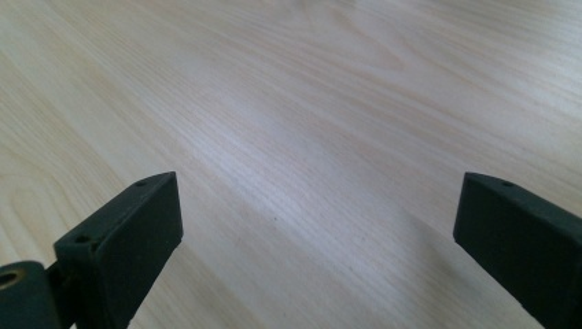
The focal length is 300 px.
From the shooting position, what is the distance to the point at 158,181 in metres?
0.083

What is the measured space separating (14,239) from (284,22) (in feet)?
0.552

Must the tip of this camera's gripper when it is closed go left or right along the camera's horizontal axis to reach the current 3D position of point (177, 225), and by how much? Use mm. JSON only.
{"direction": "left", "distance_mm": 43}

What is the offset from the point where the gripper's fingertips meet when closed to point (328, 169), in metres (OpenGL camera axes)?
(0.008, 0.006, -0.016)

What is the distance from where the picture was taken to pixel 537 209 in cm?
6.9

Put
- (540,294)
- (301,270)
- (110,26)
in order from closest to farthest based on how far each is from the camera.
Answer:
(540,294) < (301,270) < (110,26)

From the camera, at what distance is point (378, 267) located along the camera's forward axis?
10.7cm

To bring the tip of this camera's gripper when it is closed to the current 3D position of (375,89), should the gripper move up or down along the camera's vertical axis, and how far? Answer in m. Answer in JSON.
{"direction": "up", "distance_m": 0.046}

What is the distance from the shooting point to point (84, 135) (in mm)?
144

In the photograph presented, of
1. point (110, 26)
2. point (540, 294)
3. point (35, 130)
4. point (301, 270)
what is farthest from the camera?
point (110, 26)

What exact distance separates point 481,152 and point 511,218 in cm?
6.4

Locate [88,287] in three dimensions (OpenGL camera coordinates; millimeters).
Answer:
(-40, -24, -58)

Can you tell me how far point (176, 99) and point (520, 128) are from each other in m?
0.164

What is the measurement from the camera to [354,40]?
16.6 centimetres

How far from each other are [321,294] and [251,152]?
65 mm

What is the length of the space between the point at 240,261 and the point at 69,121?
4.58 inches

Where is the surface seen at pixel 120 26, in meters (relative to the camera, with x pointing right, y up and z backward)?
(-0.106, 0.087, -0.184)

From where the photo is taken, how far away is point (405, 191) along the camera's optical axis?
0.121 metres

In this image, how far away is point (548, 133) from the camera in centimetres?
13.0

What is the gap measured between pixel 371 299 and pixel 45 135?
0.167m

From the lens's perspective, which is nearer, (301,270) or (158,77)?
(301,270)

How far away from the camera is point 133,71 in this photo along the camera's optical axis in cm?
16.4

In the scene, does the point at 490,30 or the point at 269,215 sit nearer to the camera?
the point at 269,215

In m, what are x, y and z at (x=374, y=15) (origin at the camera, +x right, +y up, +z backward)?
(0.050, 0.089, -0.176)

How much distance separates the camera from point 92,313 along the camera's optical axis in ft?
0.196

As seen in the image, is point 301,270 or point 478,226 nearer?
point 478,226

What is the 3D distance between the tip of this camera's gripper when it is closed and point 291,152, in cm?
2.6
